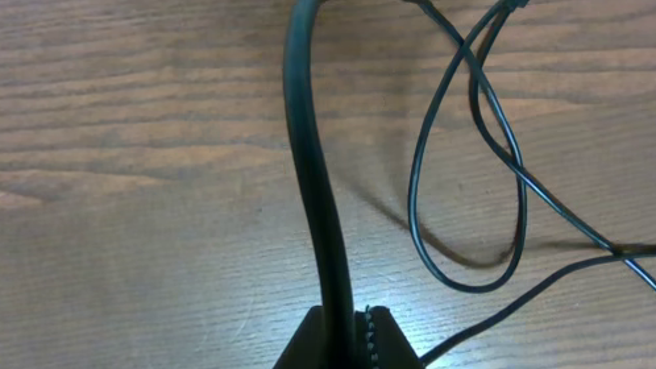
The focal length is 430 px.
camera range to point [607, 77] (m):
0.265
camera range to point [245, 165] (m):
0.267
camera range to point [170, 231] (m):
0.268
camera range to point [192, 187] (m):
0.268
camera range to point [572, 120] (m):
0.265
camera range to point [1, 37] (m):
0.268
